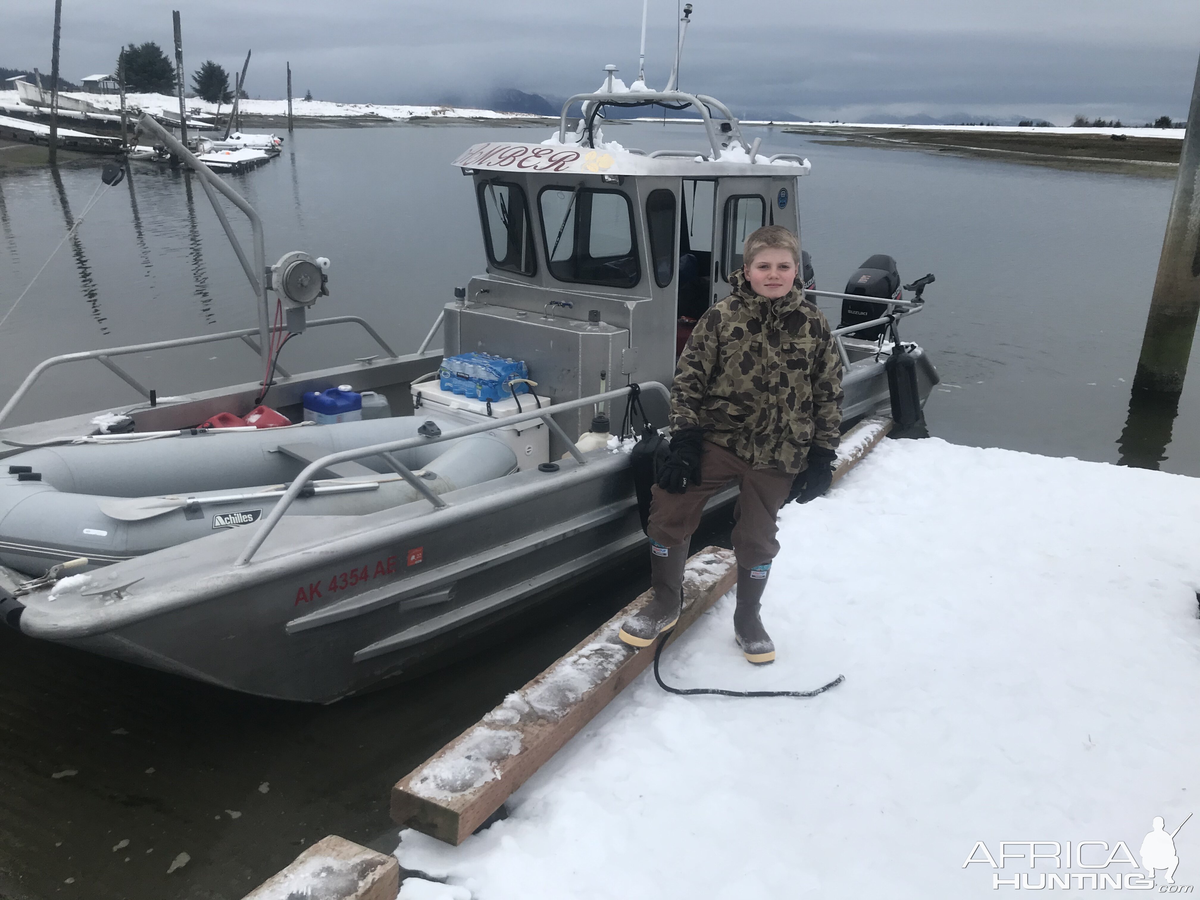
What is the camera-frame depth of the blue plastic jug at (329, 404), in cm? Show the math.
Edge pixels: (303, 408), (362, 401)
Physical size parallel to the image plane ≈ 37.5 cm
Size in the image = √((362 − 303)² + (408 − 401)²) = 59 px
Focal length ≈ 860 px
Depth = focal length × physical size / size in the image = 860 × 37.5 / 59 = 546.6 cm
